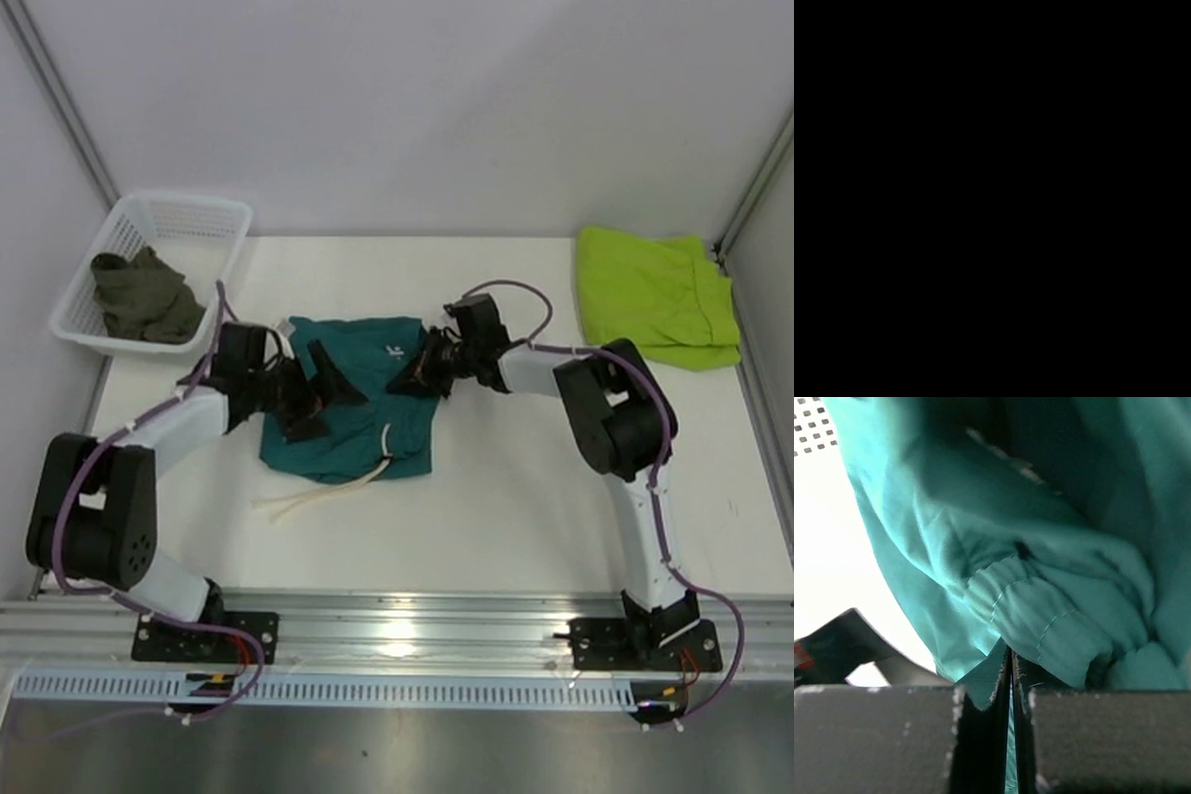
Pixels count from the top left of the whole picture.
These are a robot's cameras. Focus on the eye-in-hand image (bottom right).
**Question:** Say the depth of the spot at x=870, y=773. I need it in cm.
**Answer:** 2.9 centimetres

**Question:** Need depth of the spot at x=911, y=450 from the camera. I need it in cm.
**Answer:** 13.2 centimetres

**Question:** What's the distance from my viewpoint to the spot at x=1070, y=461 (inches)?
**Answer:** 4.7 inches

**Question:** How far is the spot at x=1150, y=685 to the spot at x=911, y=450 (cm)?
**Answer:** 12.6 centimetres

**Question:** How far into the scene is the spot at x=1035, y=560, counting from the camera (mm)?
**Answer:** 115 millimetres

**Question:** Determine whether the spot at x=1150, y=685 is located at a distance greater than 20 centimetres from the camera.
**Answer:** No

